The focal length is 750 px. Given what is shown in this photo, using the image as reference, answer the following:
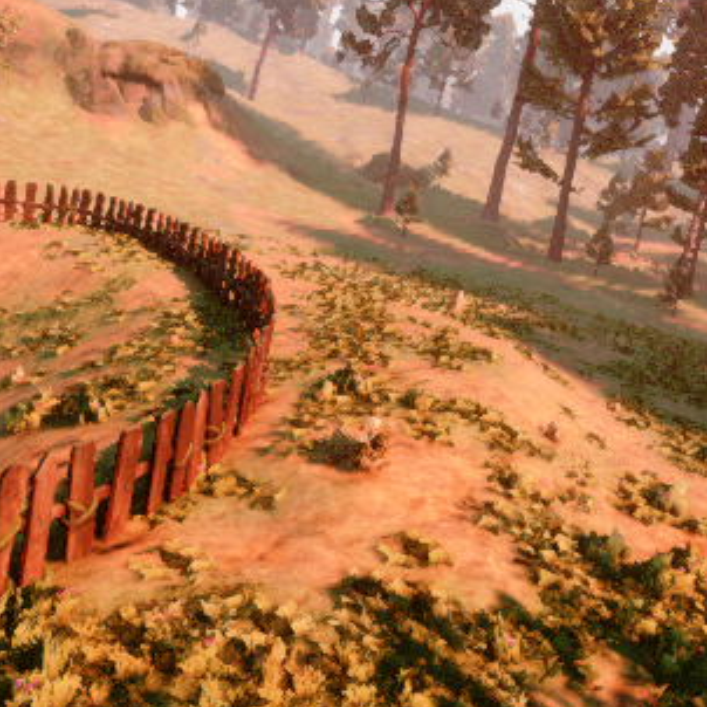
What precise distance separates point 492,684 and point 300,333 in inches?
401

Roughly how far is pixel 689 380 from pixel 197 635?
21.3 meters

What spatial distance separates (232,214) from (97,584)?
122 feet

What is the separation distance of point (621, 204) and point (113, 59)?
41358mm

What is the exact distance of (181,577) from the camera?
8552 millimetres

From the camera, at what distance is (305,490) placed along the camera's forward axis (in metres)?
10.3

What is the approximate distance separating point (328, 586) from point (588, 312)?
102 ft

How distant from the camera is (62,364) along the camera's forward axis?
16.6 m

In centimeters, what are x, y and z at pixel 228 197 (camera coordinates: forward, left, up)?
(4779, 777, 1011)

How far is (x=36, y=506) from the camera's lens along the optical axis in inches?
316

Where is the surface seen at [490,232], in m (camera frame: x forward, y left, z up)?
(55.88, -10.58, 9.36)

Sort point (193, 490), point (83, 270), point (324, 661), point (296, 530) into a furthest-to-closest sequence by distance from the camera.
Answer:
point (83, 270) → point (193, 490) → point (296, 530) → point (324, 661)

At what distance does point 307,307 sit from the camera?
1869 centimetres

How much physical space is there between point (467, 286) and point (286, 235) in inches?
436

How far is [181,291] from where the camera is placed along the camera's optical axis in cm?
1868

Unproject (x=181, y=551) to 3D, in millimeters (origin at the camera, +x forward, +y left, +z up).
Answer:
(8908, 1778, -2018)

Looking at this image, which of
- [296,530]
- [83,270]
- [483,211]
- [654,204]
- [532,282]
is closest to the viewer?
[296,530]

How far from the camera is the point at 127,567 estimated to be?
859 cm

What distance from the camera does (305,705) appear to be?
22.5ft

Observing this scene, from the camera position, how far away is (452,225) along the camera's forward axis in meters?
56.4

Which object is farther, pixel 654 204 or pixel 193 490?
pixel 654 204

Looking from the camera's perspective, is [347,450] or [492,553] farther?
[347,450]

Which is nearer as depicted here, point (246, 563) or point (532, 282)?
point (246, 563)
